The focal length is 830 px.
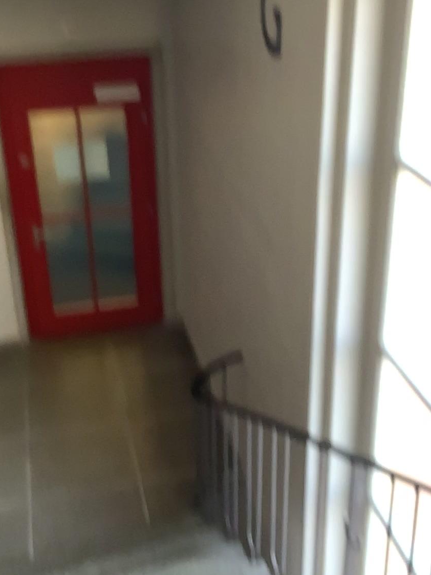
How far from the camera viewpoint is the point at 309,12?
327cm

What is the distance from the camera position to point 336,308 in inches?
142

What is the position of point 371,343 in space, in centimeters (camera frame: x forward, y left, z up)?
(361, -68, -24)

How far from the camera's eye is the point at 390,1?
301cm

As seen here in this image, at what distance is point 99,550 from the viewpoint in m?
4.64

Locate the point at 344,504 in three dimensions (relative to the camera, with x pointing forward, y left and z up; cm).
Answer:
(306, -47, -80)

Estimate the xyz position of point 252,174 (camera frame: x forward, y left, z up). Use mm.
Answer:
(4346, -194, 596)

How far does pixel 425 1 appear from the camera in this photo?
282cm

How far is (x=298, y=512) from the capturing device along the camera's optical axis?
11.8ft

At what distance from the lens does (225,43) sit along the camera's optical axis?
179 inches

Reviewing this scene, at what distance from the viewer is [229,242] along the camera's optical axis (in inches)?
194

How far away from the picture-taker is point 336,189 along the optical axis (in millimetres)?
3421
